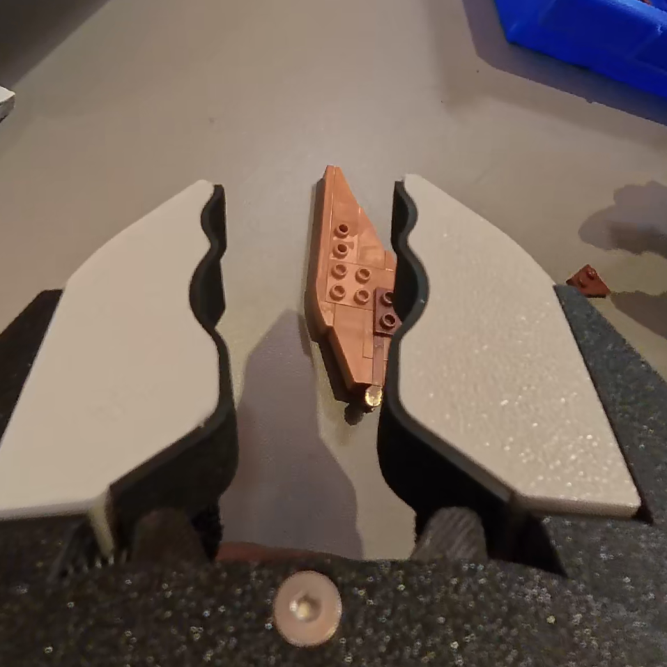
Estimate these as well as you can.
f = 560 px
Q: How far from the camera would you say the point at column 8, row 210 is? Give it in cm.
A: In this image, the depth of the point at column 8, row 210 is roughly 15.2 centimetres.
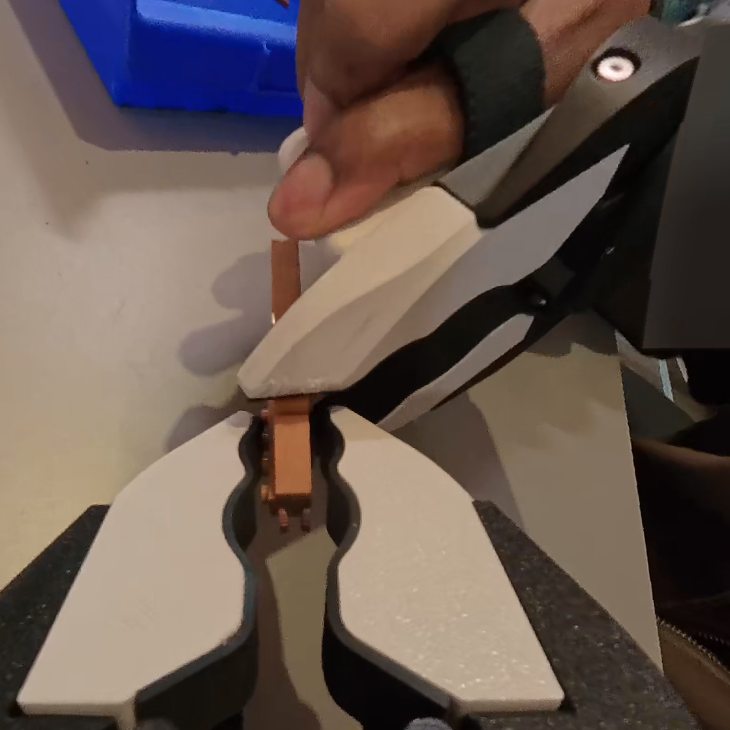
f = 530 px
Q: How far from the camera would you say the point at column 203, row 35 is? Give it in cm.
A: In this image, the depth of the point at column 203, row 35 is roughly 23.6 centimetres.
